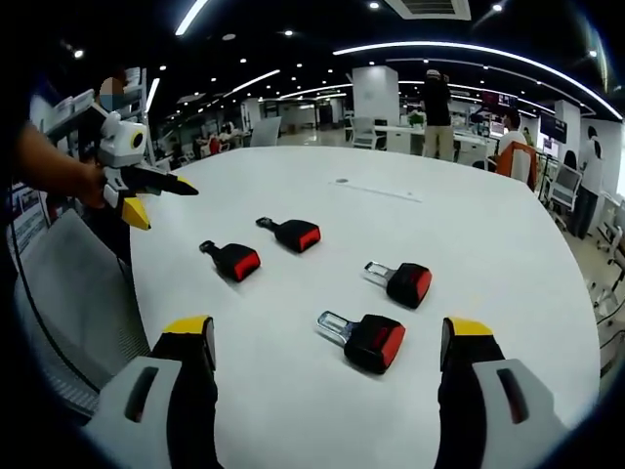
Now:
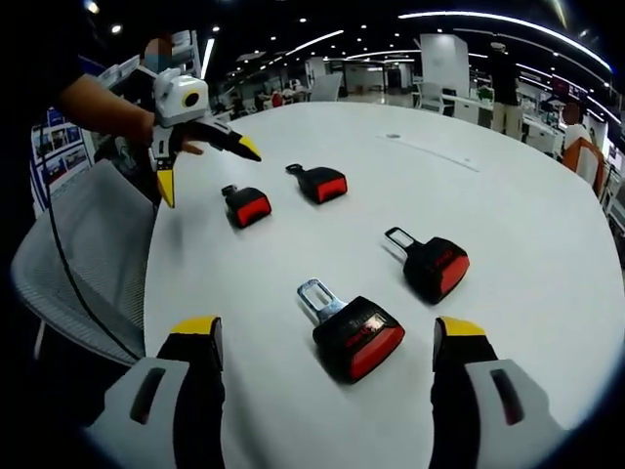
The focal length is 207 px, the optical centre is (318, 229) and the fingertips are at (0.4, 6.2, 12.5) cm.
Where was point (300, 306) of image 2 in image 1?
[320, 334]
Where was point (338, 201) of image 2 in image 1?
[316, 248]
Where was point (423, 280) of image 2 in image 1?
[403, 294]
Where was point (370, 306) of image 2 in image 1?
[379, 318]
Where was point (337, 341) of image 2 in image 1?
[365, 346]
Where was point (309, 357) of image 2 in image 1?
[342, 366]
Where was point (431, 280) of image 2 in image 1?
[410, 292]
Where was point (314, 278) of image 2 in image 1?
[326, 311]
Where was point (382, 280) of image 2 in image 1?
[373, 302]
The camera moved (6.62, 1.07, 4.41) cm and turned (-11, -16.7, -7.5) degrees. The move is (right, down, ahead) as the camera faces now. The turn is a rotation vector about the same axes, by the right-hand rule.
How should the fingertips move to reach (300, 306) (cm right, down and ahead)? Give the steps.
Match in image 1: (320, 334)
Lens distortion: small
With the camera's turn undone = (320, 334) rotated by (11, 16.7, 7.5) degrees = (369, 294)
Shift in x = 369 − 300 = 69 px
Pixels from centre = 369 − 318 = 51 px
Depth = (focal length × move right − pixels from centre × move ahead) / shift = (207 × 6.62 − 51 × 4.41) / 69 = (1370.34 − 224.91) / 69 = 1145.43 / 69 = 16.6 cm
Right of the camera ≈ -1.5 cm
Down from the camera ≈ 6.5 cm
Offset = (right, down, depth) − fingertips = (-1.5, 6.5, 16.6) − (0.4, 6.2, 12.5) = (-1.9, 0.3, 4.1) cm
Would closing now pinch that exact spot? no
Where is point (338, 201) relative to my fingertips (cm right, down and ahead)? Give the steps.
Match in image 1: (316, 248)
Lens distortion: small
With the camera's turn undone = (316, 248) rotated by (11, 16.7, 7.5) degrees = (378, 212)
Shift in x = 378 − 338 = 40 px
Pixels from centre = 378 − 318 = 60 px
Depth = (focal length × move right − pixels from centre × move ahead) / shift = (207 × 6.62 − 60 × 4.41) / 40 = (1370.34 − 264.6) / 40 = 1105.74 / 40 = 27.6 cm
Right of the camera = (x − centre x) × depth / focal length = (338 − 318) × 27.6 / 207 = 2.7 cm
Down from the camera = (y − centre y) × depth / focal length = (201 − 229) × 27.6 / 207 = -3.7 cm
Offset = (right, down, depth) − fingertips = (2.7, -3.7, 27.6) − (0.4, 6.2, 12.5) = (2.3, -9.9, 15.1) cm
Would closing now pinch that exact spot? no
